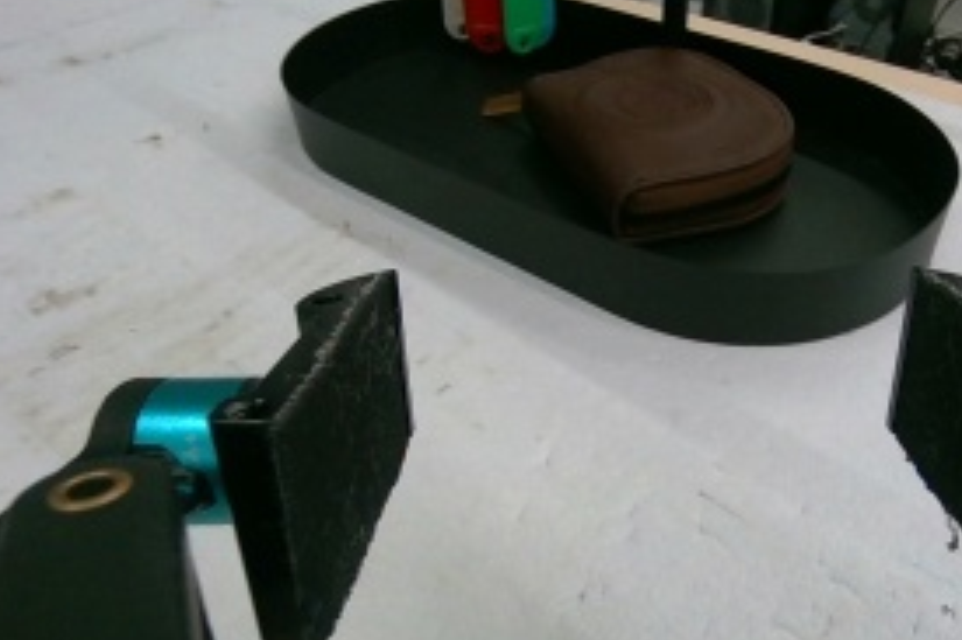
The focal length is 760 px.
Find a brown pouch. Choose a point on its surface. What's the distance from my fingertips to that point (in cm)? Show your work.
Where the fingertips would meet: at (650, 407), depth: about 11.2 cm
Brown pouch: at (666, 131), depth: about 28.4 cm
Ahead = object depth - fingertip depth = 28.4 - 11.2 = 17.2 cm
Right of the fingertips: about 2.0 cm
Down from the fingertips: about -9.3 cm
Total distance = sqrt(ahead^2 + right^2 + down^2) = sqrt(17.2^2 + 2.0^2 + (-9.3)^2) = 19.7 cm
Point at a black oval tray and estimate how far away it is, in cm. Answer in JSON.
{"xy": [788, 281], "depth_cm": 22.4}
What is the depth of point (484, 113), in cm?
35.3
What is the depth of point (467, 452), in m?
0.212
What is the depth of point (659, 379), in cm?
23.2
